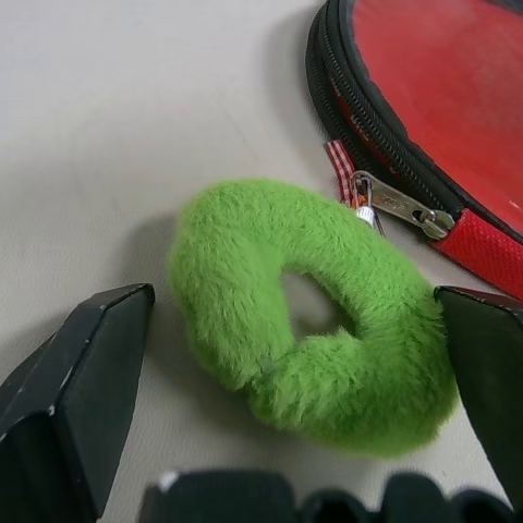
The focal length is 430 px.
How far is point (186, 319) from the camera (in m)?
0.10
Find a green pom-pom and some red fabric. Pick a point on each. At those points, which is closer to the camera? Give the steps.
Green pom-pom: pixel (373, 391), depth ≈ 8.8 cm
Red fabric: pixel (482, 247), depth ≈ 12.5 cm
Compare the depths: 8.8 < 12.5
Closer to the camera: green pom-pom
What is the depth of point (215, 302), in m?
0.09
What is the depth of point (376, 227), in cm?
13.3
